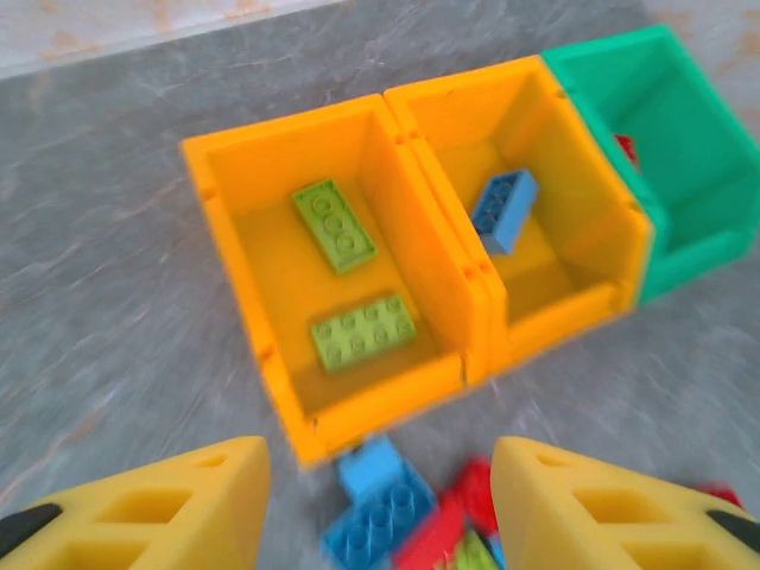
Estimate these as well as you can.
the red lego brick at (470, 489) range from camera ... 270 mm.
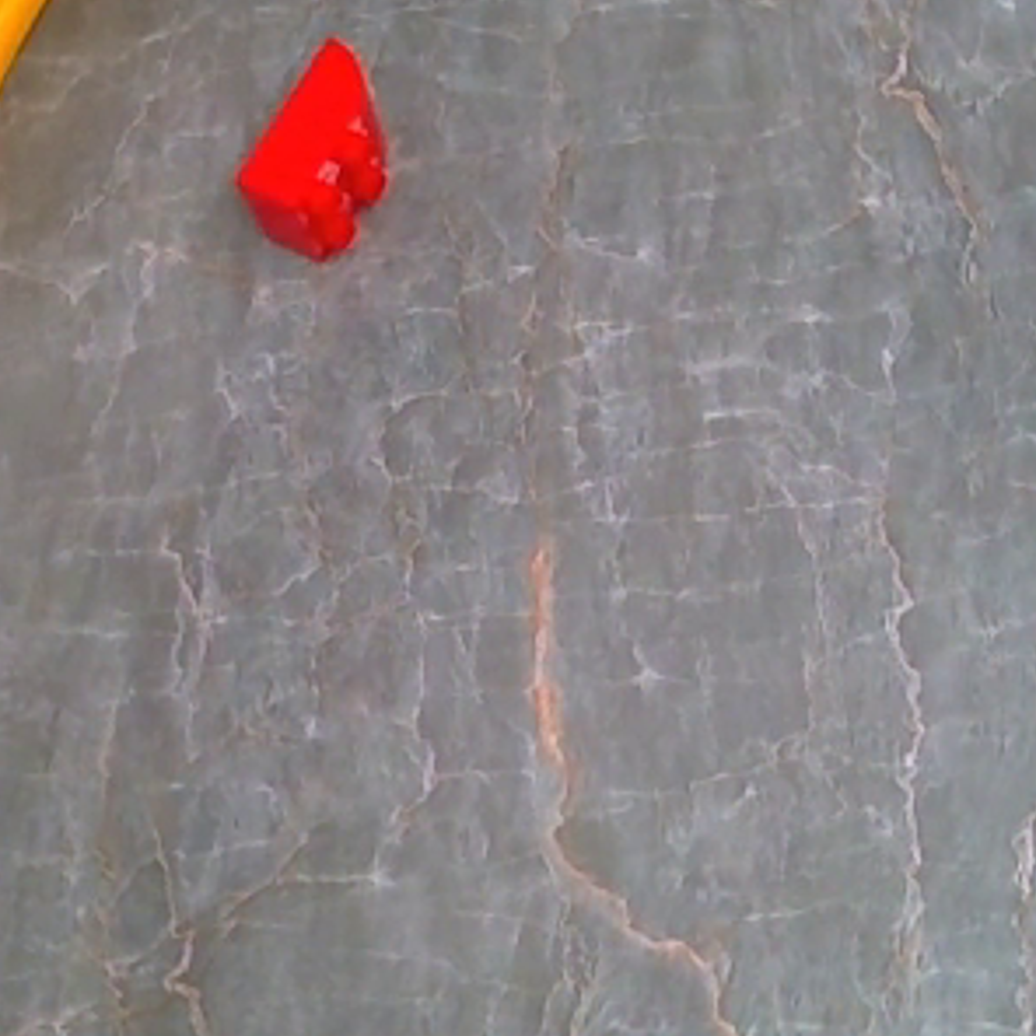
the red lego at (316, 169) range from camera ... 349 mm.
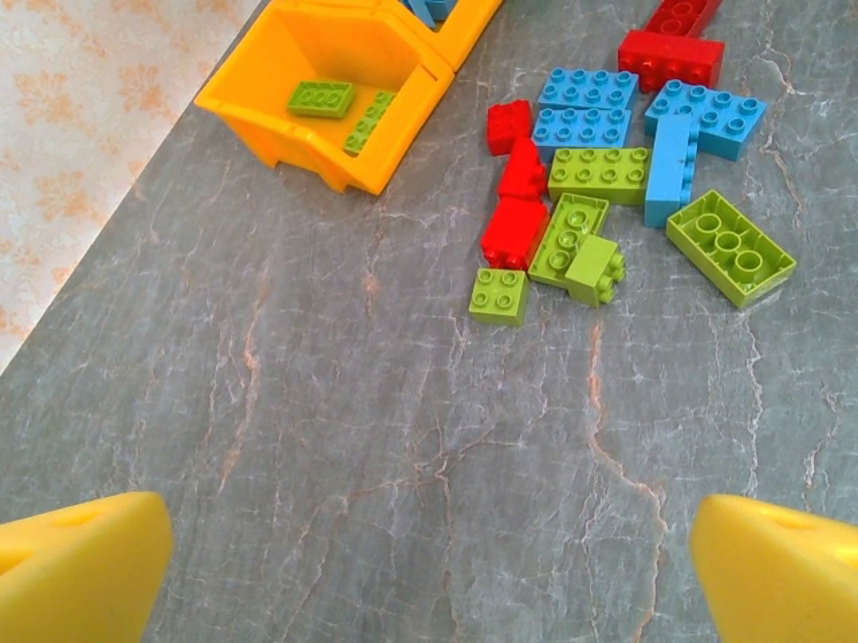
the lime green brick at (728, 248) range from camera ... 305 mm.
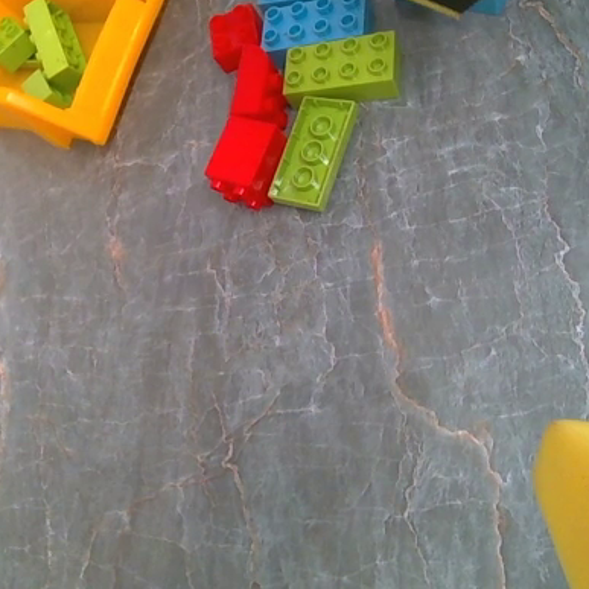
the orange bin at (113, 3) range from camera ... 435 mm.
